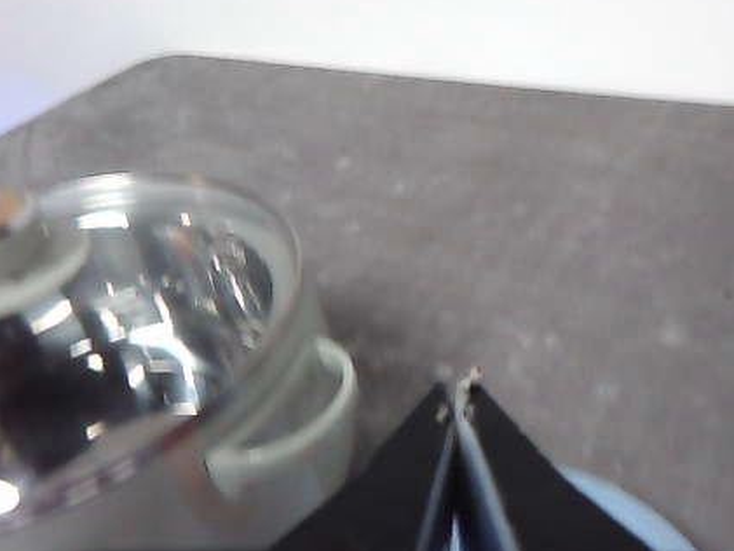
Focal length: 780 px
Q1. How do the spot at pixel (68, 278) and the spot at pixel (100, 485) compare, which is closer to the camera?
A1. spot at pixel (100, 485)

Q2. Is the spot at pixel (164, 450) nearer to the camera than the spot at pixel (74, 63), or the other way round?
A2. spot at pixel (164, 450)

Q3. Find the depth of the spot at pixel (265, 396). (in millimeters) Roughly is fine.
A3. 324

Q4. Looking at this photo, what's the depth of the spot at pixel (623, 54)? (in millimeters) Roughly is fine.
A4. 739

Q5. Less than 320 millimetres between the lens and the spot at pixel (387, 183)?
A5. No

